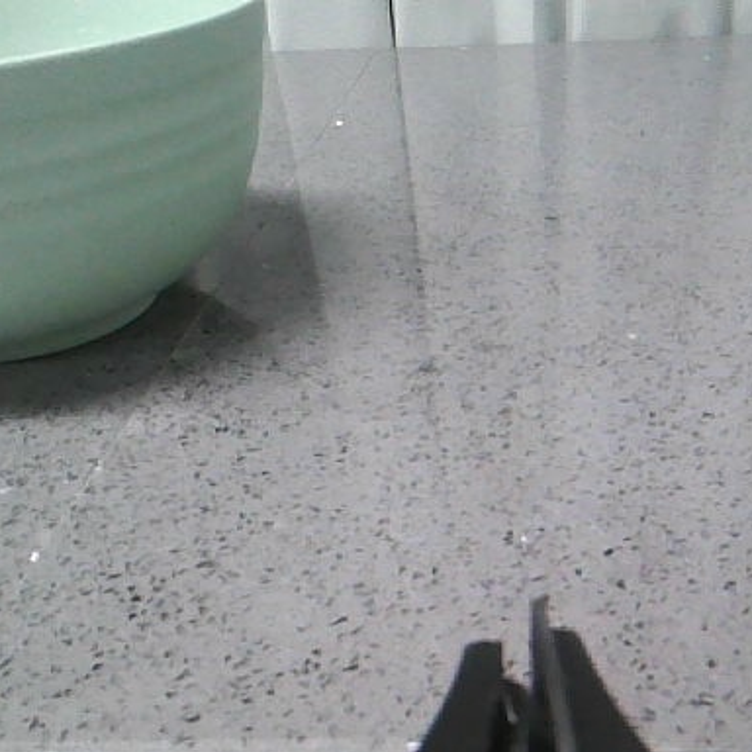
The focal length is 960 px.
* **Tool tip up/down in camera frame to the green bowl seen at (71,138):** up
* **the green bowl lateral offset from the jaws:** left: 114 millimeters
* **TCP to the green bowl along tool axis:** 158 millimeters
